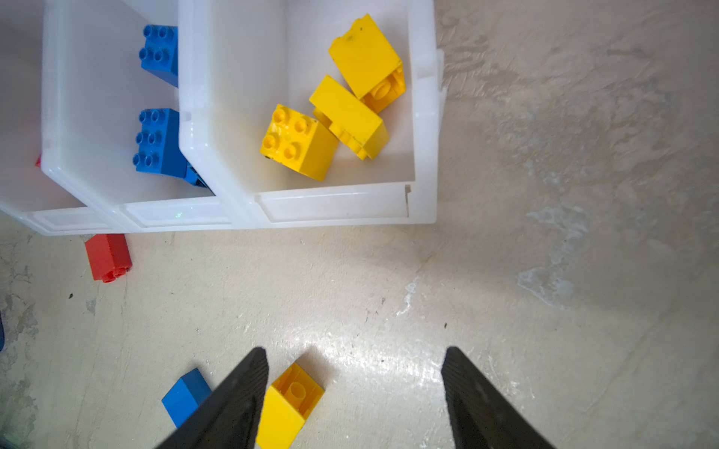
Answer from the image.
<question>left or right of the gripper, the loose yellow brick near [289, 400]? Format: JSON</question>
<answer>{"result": "left"}</answer>
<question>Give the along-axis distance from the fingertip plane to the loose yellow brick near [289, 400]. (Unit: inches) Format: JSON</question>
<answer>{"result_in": 1.5}</answer>
